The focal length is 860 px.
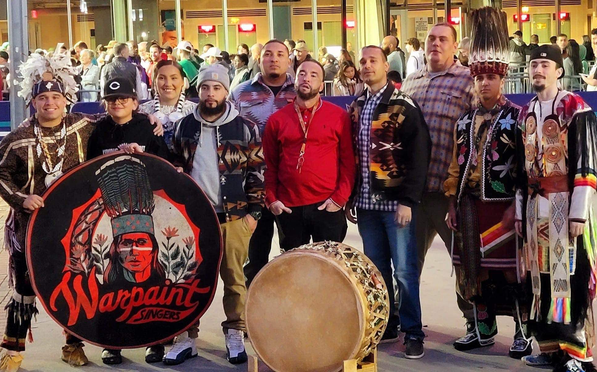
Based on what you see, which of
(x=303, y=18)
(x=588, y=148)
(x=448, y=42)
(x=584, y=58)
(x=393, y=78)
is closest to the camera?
(x=588, y=148)

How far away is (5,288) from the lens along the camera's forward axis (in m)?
7.14

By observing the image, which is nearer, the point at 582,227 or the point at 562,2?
the point at 582,227

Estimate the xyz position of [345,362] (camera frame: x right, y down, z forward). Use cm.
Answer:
(24, 90, 443)

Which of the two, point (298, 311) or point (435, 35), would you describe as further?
point (435, 35)

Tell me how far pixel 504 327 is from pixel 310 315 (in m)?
1.82

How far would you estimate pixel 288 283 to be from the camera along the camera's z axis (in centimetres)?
461

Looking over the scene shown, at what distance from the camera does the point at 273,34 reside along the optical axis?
25.6 metres

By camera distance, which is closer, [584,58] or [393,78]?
[393,78]

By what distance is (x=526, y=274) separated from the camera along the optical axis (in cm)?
508

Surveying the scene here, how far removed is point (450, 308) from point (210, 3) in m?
20.9

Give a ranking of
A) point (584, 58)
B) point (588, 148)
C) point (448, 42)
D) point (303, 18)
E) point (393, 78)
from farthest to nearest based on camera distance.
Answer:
1. point (303, 18)
2. point (584, 58)
3. point (393, 78)
4. point (448, 42)
5. point (588, 148)

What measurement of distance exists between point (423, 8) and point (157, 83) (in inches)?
767

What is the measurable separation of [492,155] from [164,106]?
88.3 inches

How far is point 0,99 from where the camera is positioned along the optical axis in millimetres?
13468

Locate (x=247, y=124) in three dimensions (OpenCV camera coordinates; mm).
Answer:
(-312, -381, 5303)

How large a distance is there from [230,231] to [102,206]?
779 mm

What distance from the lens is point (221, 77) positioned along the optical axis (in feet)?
17.1

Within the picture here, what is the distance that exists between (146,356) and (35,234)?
3.46ft

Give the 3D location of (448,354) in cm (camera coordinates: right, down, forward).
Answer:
(91, 103, 527)

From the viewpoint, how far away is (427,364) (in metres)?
5.11

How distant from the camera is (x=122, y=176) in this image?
198 inches

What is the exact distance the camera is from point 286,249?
5.48 metres
